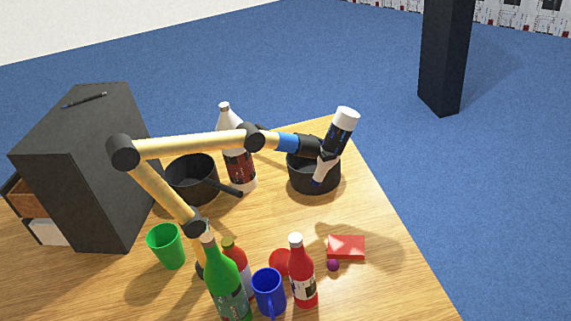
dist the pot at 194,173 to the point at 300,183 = 0.40 m.
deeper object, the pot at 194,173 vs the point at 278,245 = The pot at 194,173.
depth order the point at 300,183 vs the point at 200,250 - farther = The point at 300,183.
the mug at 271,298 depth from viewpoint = 0.97 m.
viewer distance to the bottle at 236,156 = 1.29 m.
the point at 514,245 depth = 2.15 m.
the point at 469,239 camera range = 2.21 m.
